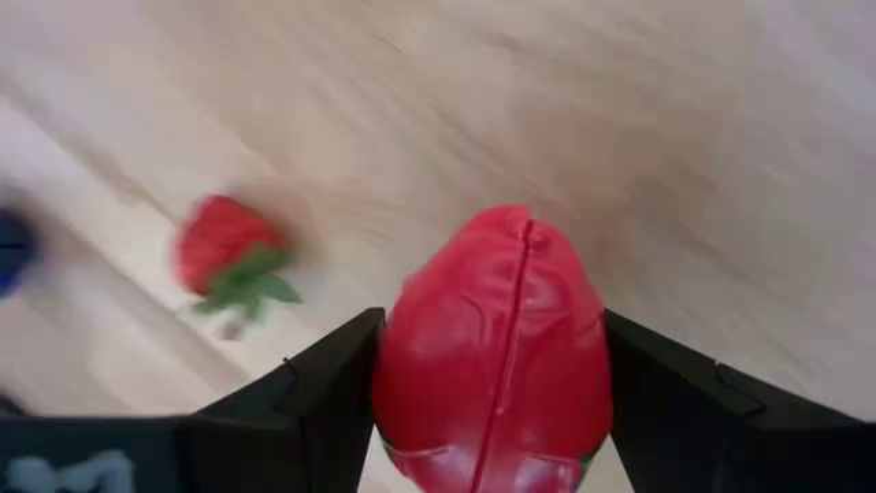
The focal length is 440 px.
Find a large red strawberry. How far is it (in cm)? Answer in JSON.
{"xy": [493, 348], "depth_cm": 6.9}
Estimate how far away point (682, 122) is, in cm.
9.9
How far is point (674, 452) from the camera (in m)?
0.07
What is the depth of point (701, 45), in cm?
9.2
